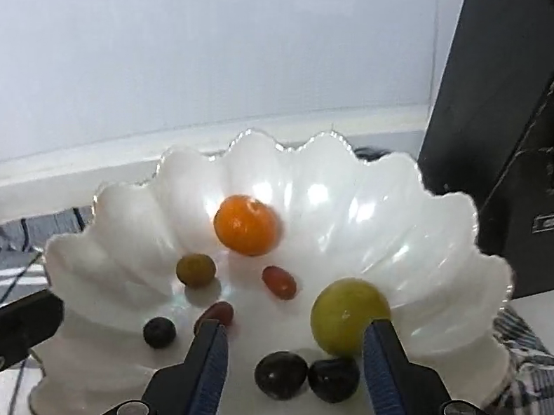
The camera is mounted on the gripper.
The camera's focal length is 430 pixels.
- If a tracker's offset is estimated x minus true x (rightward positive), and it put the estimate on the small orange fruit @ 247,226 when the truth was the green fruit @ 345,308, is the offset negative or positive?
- Negative.
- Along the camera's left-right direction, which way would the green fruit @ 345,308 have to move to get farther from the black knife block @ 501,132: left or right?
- Left.
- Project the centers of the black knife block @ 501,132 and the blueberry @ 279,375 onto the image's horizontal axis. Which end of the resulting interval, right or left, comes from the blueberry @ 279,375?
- Left.
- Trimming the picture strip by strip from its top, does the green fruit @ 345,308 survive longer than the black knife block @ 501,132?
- Yes.
